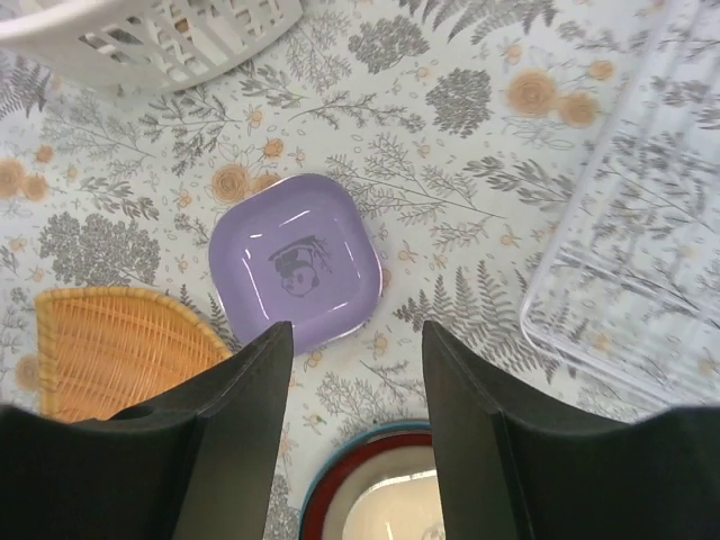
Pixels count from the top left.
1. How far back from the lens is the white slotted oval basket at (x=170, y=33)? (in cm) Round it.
Looks like 35 centimeters.
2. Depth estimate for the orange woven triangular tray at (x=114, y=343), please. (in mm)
Estimated at 440 millimeters.
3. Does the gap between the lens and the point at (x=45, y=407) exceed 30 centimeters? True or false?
true
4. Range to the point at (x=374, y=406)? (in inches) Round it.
Somewhere near 15 inches.
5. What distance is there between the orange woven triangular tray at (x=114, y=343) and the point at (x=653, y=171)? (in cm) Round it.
Approximately 51 centimeters.
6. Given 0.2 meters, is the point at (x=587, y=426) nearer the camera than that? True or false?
true
